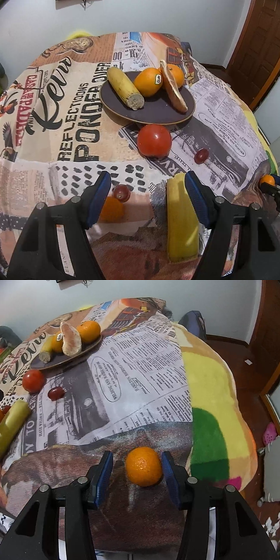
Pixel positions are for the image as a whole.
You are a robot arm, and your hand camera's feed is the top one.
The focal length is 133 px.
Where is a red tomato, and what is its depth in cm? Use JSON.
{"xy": [154, 140], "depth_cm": 16.8}
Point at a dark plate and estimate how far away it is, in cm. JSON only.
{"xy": [157, 112], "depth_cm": 24.0}
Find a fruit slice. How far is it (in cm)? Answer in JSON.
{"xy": [173, 90], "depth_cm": 22.3}
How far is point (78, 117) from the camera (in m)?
0.214
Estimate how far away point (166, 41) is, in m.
0.437
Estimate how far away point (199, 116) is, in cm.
26.1
